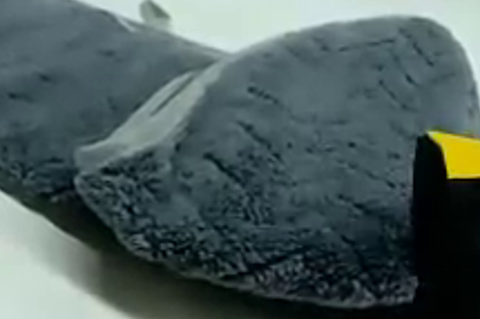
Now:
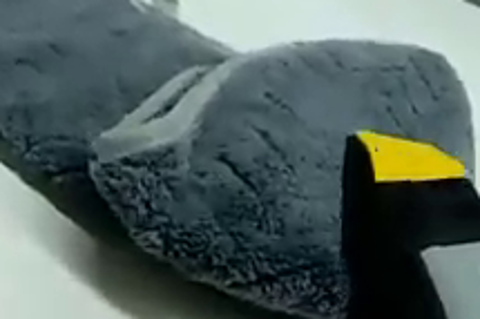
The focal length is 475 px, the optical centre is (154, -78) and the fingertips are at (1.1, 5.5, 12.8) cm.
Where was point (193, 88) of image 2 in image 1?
[179, 93]
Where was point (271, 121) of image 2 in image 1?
[255, 113]
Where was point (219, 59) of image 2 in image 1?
[209, 62]
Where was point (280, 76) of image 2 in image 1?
[263, 69]
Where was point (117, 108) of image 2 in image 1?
[108, 124]
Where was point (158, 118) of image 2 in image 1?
[140, 126]
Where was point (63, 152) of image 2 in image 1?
[57, 174]
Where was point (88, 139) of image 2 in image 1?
[73, 156]
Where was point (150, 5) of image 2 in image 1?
[141, 23]
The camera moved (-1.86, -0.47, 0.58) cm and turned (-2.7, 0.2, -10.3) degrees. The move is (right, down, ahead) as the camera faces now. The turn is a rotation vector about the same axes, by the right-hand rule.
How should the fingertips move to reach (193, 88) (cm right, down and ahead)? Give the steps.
In image 1: (179, 93)
Lens distortion: small
Corrected for the turn = (179, 93) rotated by (2.7, -0.2, 10.3) degrees = (148, 70)
Parallax in x = 148 - 193 = -45 px
Pixels from centre = 148 - 154 = -6 px
Depth = (focal length * move right - pixels from centre * move ahead) / parallax = (475 * (-1.86) - (-6) * 0.58) / (-45) = (-883.5 - (-3.48)) / (-45) = -880.02 / (-45) = 19.6 cm
Right of the camera ≈ 1.7 cm
Down from the camera ≈ 7.2 cm
From the fingertips = (right, down, depth) - fingertips = (1.7, 7.2, 19.6) - (1.1, 5.5, 12.8) = (0.6, 1.7, 6.8) cm
Between the fingers? no
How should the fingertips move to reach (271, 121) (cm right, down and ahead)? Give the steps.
In image 1: (255, 113)
Lens distortion: too large to triangulate
Estimated depth ≈ 15.8 cm
Right of the camera ≈ 4.2 cm
Down from the camera ≈ 7.3 cm
From the fingertips = (right, down, depth) - fingertips = (4.2, 7.3, 15.8) - (1.1, 5.5, 12.8) = (3.1, 1.8, 3.0) cm
Between the fingers? no
